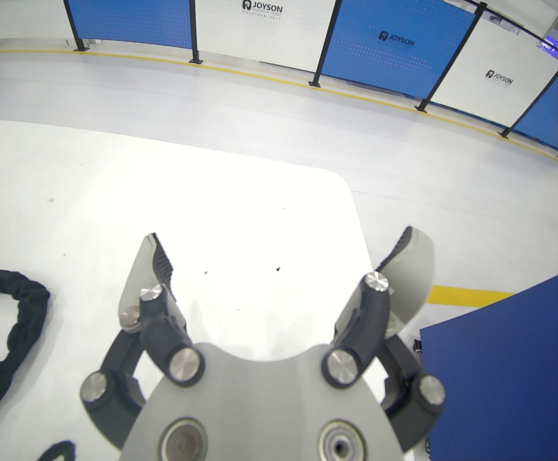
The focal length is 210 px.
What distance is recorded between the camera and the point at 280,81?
7.781 feet

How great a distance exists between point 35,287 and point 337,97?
285.7cm

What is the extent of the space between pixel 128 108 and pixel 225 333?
6.499 ft

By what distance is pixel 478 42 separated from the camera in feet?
6.590

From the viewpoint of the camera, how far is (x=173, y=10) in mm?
2022

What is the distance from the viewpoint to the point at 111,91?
5.706 ft

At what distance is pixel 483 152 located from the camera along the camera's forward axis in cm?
221.9

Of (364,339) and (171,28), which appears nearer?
(364,339)

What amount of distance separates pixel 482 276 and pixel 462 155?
5.221ft

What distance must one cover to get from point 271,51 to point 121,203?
8.930 feet

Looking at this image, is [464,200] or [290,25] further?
[290,25]

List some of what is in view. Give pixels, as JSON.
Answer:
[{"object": "chain lock", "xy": [28, 312]}]

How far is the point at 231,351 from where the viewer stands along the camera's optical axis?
0.212 metres

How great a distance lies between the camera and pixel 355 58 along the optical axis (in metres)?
2.245

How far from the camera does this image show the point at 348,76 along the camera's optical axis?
7.903 feet

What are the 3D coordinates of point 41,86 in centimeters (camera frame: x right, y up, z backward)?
(-196.6, 117.7, -166.3)

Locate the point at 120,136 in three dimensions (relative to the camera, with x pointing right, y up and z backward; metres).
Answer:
(-0.283, 0.163, -0.398)

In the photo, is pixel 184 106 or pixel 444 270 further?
pixel 184 106
